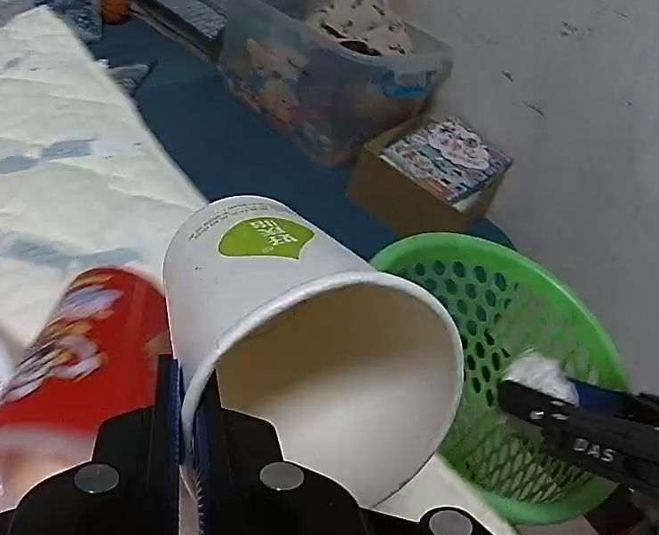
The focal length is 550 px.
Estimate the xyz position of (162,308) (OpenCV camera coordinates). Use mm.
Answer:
(-73, 18, 233)

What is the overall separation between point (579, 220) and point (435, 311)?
0.98 metres

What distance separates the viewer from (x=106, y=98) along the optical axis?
0.42 meters

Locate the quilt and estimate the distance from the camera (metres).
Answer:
[2, 111], 0.373 metres

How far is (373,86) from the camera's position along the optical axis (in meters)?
0.94

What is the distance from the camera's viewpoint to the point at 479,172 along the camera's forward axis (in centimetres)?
100.0

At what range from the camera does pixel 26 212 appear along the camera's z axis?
0.31 m

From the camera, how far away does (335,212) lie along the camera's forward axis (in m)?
0.94

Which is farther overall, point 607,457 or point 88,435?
point 607,457

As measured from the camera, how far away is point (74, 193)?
1.100ft

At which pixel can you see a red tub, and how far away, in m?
(82, 350), 0.179 m

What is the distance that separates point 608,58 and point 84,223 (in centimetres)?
91.2

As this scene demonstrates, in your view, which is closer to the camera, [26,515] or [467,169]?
[26,515]

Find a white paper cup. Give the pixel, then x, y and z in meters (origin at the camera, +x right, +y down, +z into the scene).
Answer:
[304, 333], at (-0.007, 0.019, 0.162)

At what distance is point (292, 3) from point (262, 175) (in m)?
0.44

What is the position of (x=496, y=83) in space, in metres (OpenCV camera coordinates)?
(0.349, -0.350, 1.019)

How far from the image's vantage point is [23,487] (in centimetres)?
15.8

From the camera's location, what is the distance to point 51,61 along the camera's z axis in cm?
43.2

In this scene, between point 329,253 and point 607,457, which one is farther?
point 607,457

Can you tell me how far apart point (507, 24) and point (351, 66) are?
1.128ft
